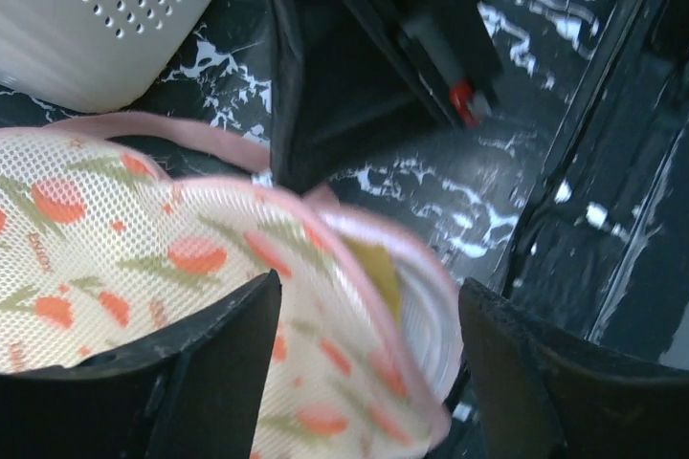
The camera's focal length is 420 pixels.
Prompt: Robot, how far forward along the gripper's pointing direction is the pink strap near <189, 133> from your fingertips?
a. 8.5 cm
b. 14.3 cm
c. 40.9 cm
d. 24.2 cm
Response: b

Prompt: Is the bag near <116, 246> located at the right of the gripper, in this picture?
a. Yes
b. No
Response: b

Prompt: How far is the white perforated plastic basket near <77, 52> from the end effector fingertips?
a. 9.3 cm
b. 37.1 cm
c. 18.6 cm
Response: c

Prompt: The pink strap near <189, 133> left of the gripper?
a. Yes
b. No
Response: a

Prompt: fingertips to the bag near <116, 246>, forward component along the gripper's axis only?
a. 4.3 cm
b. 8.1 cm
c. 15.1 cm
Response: a

